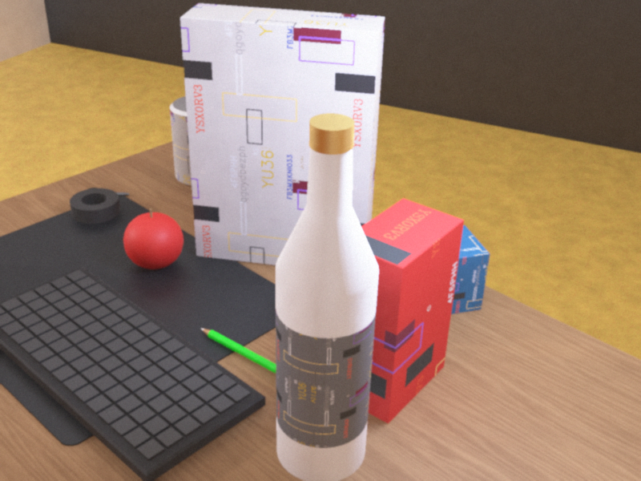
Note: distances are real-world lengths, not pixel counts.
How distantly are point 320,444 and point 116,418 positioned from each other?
0.601 ft

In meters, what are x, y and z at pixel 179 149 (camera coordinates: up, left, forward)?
(0.123, 0.190, 1.057)

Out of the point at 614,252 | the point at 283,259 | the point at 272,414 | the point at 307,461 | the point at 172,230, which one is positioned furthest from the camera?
the point at 614,252

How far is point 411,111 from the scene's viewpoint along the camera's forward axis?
12.215 feet

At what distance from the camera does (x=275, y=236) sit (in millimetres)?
893

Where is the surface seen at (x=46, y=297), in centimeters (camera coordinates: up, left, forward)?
(-6.0, 28.8, 81.9)

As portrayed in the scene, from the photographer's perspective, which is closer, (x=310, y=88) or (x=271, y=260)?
(x=310, y=88)

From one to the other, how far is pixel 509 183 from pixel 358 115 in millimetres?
2394

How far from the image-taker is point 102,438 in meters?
0.661

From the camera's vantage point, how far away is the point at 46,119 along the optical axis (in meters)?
3.525

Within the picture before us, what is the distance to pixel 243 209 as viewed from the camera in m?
0.882

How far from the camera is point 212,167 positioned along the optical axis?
86.2 centimetres

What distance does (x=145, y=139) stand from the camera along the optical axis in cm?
337.0

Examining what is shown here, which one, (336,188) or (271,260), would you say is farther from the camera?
(271,260)

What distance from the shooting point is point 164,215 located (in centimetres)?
89.1

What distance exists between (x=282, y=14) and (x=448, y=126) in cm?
285.8

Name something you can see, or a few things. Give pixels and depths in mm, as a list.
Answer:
- bottle (325,318): 553 mm
- pen (241,350): 768 mm

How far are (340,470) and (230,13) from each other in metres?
0.462
